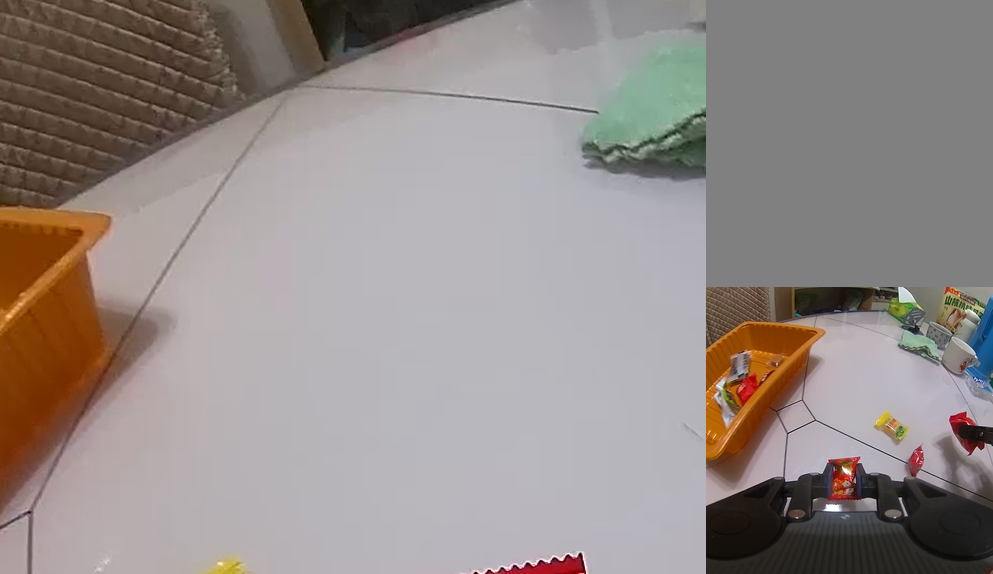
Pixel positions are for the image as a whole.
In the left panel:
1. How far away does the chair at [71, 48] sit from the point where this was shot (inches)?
About 44 in
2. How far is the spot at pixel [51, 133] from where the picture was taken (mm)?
About 1157 mm
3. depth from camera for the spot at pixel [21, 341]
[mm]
About 354 mm
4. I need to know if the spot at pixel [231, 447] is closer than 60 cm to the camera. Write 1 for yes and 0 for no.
1
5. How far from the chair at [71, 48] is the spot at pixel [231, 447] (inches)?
About 38 in
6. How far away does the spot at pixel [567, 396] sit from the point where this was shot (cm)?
About 27 cm
